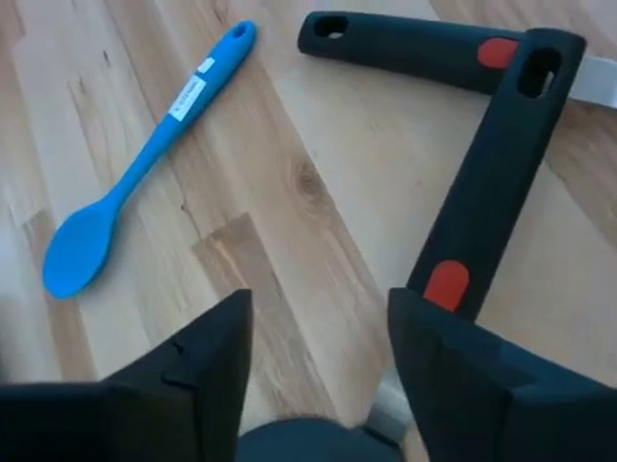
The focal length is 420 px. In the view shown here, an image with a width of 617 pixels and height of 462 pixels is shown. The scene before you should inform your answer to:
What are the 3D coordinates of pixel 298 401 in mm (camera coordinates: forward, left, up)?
(198, 5, -81)

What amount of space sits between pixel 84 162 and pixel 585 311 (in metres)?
0.290

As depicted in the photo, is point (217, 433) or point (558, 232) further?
point (558, 232)

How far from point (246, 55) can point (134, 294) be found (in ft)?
0.505

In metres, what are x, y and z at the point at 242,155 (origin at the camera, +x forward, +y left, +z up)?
(0.230, 0.037, 0.042)

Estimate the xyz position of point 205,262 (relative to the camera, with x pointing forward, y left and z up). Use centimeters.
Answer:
(22.7, 5.7, -1.7)

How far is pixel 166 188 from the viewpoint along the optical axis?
0.245 m

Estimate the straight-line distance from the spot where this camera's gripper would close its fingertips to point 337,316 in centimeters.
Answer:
9.1

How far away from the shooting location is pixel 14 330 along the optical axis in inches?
10.68

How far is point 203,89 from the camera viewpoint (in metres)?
0.232

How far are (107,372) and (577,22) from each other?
0.296 metres

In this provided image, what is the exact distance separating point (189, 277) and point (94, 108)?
144 millimetres

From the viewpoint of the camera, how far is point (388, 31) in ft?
0.626

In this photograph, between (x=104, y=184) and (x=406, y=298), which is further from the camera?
(x=104, y=184)

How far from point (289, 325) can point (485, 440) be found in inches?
5.68

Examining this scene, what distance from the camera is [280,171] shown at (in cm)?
22.0

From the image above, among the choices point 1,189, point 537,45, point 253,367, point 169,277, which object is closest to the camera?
point 537,45

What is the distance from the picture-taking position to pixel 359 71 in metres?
0.214

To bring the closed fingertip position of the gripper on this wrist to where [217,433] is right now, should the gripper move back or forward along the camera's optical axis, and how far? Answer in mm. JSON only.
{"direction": "back", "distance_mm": 40}

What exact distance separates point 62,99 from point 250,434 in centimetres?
26.1

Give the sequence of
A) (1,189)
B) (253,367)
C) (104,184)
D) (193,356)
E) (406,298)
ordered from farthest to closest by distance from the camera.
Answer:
1. (1,189)
2. (104,184)
3. (253,367)
4. (406,298)
5. (193,356)

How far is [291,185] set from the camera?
217 mm

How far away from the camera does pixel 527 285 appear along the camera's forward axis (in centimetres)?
17.3

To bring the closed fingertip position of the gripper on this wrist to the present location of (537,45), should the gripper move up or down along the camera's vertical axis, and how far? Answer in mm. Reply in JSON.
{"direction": "up", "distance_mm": 86}

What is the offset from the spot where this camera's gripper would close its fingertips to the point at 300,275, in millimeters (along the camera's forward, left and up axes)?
(98, 9, -2)

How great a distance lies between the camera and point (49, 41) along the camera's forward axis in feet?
1.001

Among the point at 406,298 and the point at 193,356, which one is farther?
the point at 406,298
